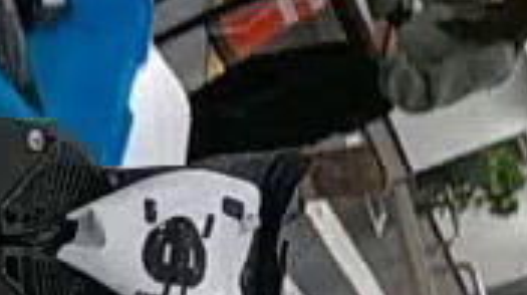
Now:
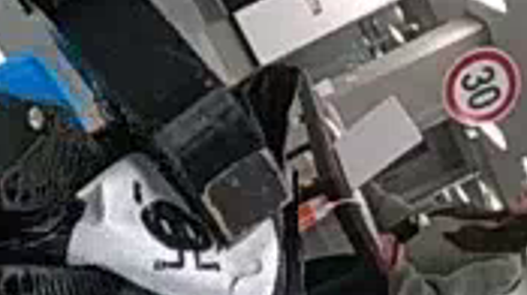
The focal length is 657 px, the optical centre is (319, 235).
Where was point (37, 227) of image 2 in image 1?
moved
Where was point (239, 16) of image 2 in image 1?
out of view
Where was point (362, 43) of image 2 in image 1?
out of view
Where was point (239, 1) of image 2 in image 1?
out of view
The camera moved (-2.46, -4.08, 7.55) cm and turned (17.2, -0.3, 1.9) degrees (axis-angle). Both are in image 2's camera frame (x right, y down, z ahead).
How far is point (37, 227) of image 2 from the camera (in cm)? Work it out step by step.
Same point in image 1: it moved, so can't triangulate
Depth by eye ~ 16.8 cm
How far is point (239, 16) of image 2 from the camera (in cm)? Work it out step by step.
Same point in image 1: out of view, so can't triangulate
Depth by eye ~ 715.7 cm
